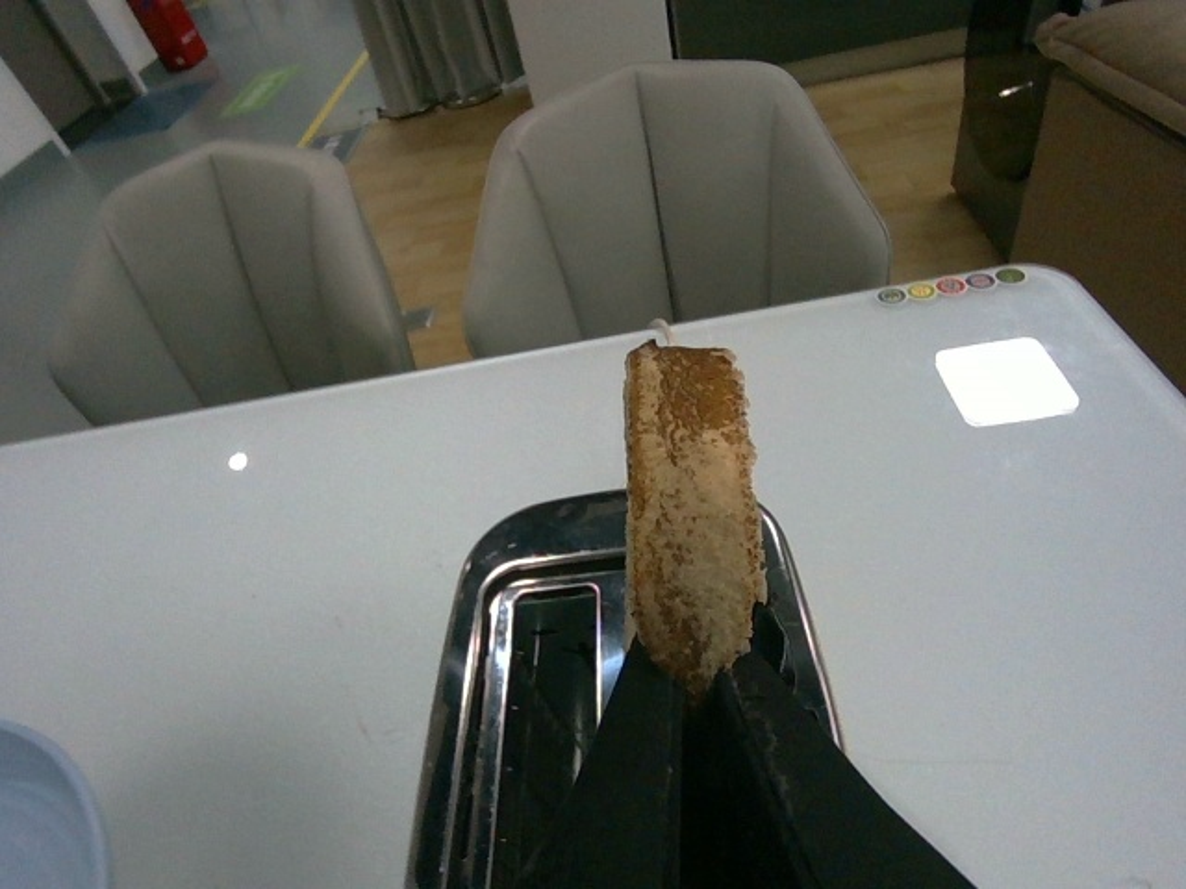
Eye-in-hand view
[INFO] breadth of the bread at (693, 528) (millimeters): 16
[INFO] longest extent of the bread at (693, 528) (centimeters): 4.6
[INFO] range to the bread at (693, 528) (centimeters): 8.8
